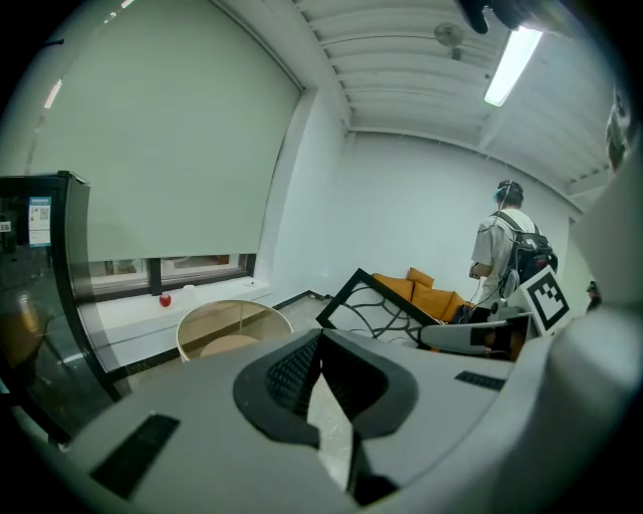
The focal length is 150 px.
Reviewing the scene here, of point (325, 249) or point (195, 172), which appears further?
point (325, 249)

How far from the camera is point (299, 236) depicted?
1712mm

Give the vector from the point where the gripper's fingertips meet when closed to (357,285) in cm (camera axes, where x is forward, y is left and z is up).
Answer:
(12.0, -4.6, 1.2)

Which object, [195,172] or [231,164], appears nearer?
[195,172]

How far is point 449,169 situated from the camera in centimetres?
157.8

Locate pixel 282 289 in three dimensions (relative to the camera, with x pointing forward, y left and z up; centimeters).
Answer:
(170.9, 45.5, -35.9)

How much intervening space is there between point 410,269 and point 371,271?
0.531 meters

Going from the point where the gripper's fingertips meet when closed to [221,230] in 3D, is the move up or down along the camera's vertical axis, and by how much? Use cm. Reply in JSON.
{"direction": "up", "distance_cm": 27.2}

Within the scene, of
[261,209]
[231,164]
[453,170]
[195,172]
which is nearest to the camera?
[195,172]

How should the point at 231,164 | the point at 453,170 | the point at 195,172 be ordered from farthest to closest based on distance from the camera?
the point at 453,170 → the point at 231,164 → the point at 195,172

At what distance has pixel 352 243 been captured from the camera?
2150 millimetres

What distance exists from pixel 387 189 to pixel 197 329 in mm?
2494

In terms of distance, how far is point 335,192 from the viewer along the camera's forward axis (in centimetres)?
218.0

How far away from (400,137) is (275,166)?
1.915 m

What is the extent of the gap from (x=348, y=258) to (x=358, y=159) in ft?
4.995

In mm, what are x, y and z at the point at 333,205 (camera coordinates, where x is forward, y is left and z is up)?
(2203, -162, 802)

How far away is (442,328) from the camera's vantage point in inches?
5.37

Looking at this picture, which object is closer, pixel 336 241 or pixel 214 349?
pixel 214 349

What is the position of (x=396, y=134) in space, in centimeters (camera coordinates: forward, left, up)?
(177.3, -111.2, 187.8)

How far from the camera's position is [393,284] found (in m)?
1.817

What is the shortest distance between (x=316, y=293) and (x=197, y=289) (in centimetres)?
166.4

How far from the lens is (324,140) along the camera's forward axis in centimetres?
156.2

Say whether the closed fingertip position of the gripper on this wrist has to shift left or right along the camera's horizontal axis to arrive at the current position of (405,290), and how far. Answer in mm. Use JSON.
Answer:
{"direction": "right", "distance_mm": 1037}

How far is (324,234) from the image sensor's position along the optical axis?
225.4cm

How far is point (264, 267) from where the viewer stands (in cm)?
146.5

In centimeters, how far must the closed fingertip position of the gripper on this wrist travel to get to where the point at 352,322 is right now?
10.4

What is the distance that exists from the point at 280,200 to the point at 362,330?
4.573 ft
